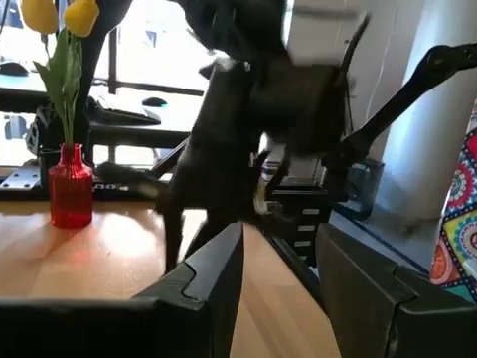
Required end-effector translation to the yellow tulip at x=75, y=20 (mm)? Answer: Left: 205 mm, up: 103 mm, forward: 292 mm.
